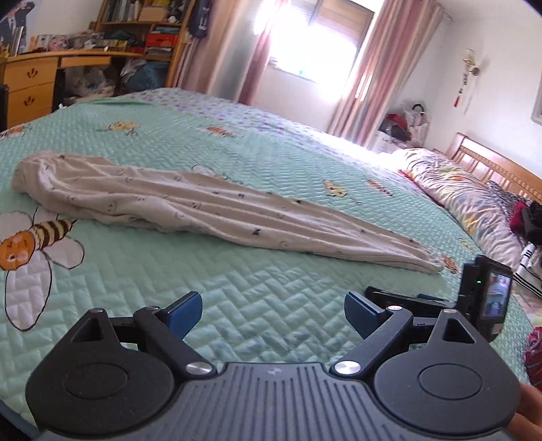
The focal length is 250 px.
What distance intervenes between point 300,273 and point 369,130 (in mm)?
2372

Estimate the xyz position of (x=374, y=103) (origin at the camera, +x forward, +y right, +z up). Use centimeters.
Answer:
(210.9, 97.3, 128.5)

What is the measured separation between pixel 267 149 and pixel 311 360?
0.630m

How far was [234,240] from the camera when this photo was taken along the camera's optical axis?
0.294 m

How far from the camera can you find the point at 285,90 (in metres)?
2.186

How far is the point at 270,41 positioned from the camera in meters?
1.828

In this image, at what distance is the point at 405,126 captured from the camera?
2.122 metres

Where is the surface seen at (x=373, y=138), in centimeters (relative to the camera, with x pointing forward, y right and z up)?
(223.5, 96.7, 94.8)

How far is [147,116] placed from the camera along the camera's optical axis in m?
0.644

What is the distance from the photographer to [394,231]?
541 mm

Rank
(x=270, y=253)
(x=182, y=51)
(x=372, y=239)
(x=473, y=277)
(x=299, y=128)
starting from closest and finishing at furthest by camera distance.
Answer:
(x=473, y=277) → (x=270, y=253) → (x=372, y=239) → (x=299, y=128) → (x=182, y=51)

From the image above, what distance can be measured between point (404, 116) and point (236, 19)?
1.874 m

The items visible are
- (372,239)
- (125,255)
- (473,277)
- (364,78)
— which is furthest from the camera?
(364,78)

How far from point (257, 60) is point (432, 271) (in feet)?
7.493

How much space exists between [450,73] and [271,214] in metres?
2.634

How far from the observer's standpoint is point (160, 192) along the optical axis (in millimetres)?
315

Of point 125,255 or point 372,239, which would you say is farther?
point 372,239

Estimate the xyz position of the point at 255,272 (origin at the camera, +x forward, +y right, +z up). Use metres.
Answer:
(0.271, -0.020, -0.039)

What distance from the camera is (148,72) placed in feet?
5.403

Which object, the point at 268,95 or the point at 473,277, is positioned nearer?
the point at 473,277

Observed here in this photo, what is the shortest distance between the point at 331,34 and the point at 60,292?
3.406m

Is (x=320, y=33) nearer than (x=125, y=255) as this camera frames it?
No

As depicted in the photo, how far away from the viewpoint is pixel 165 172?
0.368 metres
